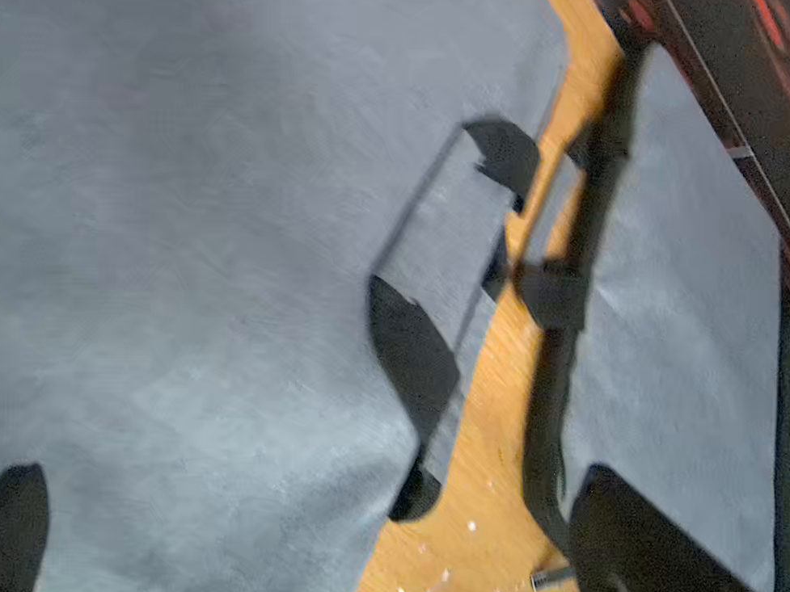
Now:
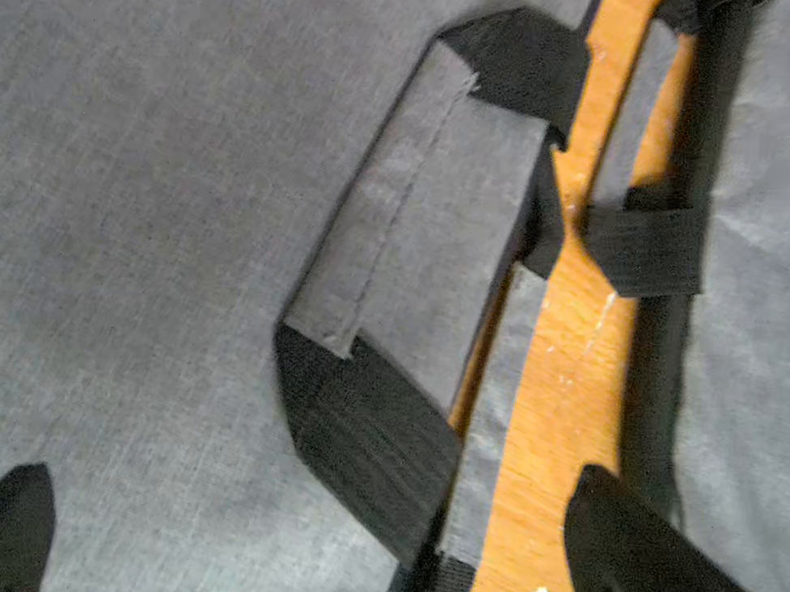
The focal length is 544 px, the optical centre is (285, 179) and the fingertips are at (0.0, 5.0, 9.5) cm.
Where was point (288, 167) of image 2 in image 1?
[383, 180]
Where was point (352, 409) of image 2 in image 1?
[410, 338]
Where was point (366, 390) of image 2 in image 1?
[418, 329]
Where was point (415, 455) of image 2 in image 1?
[438, 380]
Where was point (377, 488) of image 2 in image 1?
[418, 394]
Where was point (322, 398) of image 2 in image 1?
[395, 326]
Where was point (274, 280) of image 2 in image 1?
[372, 247]
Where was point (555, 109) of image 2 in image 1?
[520, 187]
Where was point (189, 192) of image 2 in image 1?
[335, 180]
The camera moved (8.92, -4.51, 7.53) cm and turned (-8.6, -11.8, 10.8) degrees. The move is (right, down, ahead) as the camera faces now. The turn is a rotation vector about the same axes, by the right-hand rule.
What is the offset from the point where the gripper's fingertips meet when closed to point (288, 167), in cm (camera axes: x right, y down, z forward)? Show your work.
Same point in image 1: (383, 180)
Lens distortion: small
Corrected for the turn = (383, 180) rotated by (8.6, 11.8, -10.8) degrees = (497, 64)
Parallax in x = 497 - 288 = 209 px
Pixels from centre = 497 - 285 = 212 px
Depth = (focal length · move right - pixels from centre · move ahead) / parallax = (544 · 8.92 - 212 · 7.53) / 209 = (4852.48 - 1596.36) / 209 = 3256.12 / 209 = 15.6 cm
Right of the camera = (x - centre x) · depth / focal length = (288 - 285) · 15.6 / 544 = 0.1 cm
Down from the camera = (y - centre y) · depth / focal length = (167 - 179) · 15.6 / 544 = -0.3 cm
From the fingertips = (right, down, depth) - fingertips = (0.1, -0.3, 15.6) - (0.0, 5.0, 9.5) = (0.1, -5.3, 6.1) cm
Is that point where the fingertips would close? no
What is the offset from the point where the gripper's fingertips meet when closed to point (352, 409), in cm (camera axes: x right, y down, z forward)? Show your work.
Same point in image 1: (410, 338)
Lens distortion: small
Corrected for the turn = (410, 338) rotated by (8.6, 11.8, -10.8) degrees = (551, 223)
Parallax in x = 551 - 352 = 199 px
Pixels from centre = 551 - 285 = 266 px
Depth = (focal length · move right - pixels from centre · move ahead) / parallax = (544 · 8.92 - 266 · 7.53) / 199 = (4852.48 - 2002.98) / 199 = 2849.5 / 199 = 14.3 cm
Right of the camera ≈ 1.7 cm
Down from the camera ≈ 5.7 cm
From the fingertips = (right, down, depth) - fingertips = (1.7, 5.7, 14.3) - (0.0, 5.0, 9.5) = (1.7, 0.7, 4.8) cm
Is that point where the fingertips would close? no
